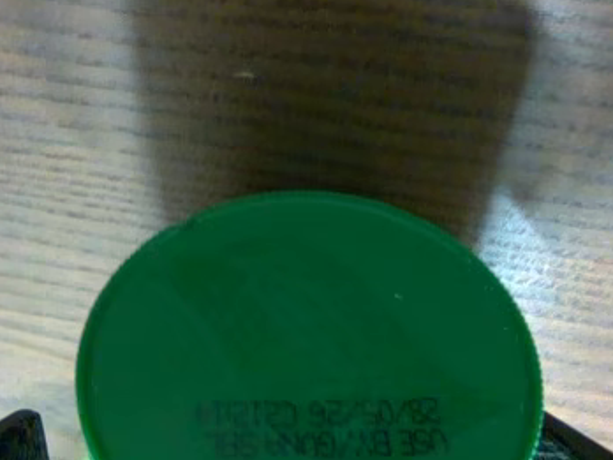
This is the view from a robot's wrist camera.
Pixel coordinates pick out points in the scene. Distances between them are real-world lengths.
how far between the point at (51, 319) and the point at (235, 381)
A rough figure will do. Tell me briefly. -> The distance is about 9 cm.
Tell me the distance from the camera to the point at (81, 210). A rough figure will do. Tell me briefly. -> It's about 12 cm away.
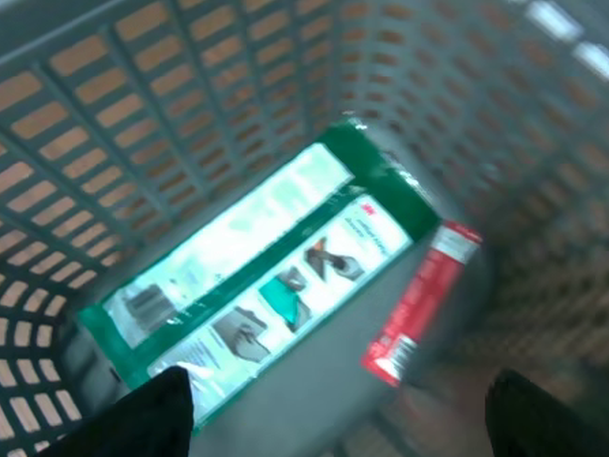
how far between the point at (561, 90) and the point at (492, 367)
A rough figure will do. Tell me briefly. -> The distance is about 17 cm.
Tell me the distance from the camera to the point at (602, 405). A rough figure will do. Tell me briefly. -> It's about 16 cm away.
